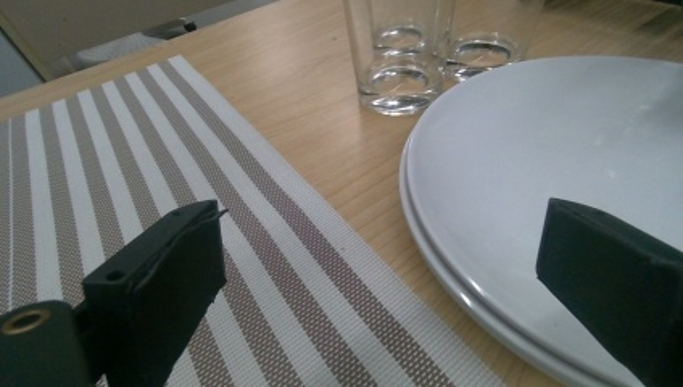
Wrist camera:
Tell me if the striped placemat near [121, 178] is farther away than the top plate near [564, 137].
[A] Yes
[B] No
A
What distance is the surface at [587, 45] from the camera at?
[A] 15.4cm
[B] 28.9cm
B
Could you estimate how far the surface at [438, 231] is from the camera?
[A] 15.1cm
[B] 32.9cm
A
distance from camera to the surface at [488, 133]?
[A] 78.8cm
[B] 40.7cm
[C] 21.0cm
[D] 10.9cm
C
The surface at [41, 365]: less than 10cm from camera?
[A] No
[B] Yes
B
